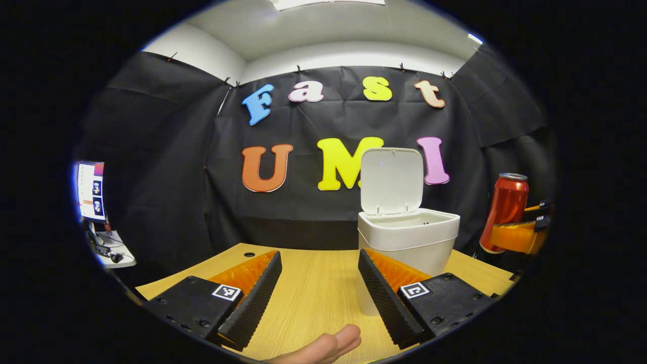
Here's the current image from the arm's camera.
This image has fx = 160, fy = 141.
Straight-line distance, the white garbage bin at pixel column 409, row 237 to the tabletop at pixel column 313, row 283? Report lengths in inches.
14 inches
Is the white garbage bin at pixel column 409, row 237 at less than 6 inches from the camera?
No
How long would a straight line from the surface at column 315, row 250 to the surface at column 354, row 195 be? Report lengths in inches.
14 inches
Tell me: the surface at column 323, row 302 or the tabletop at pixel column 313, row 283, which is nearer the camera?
The surface at column 323, row 302
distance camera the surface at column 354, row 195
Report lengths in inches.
29 inches
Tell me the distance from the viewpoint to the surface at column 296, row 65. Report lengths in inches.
35 inches
